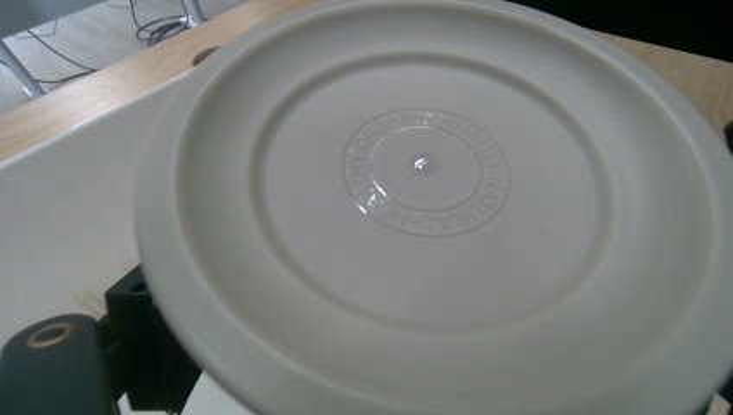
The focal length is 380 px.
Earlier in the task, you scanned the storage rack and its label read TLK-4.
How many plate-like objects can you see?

Just one.

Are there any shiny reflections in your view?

Yes, there are a few small bright glints near the middle of the pale round object.

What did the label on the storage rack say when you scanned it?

The storage rack's label read TLK-4.

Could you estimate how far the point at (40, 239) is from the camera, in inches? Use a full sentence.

The point at (40, 239) appears at a camera distance of 6.4 inches.

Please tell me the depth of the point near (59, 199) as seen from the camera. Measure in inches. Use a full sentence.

The point near (59, 199) lies at roughly 6.3 inches from the camera.

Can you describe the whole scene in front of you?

A pale, round, plate-like object with a ring of raised lettering at its centre fills most of my view. Dark gripper parts show at the lower left, next to a smooth white surface. Behind it there is a light wooden tabletop, with some dark cables on the floor at the upper left.

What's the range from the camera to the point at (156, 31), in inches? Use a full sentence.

The distance from the camera to the point at (156, 31) comes out to 67.8 inches.

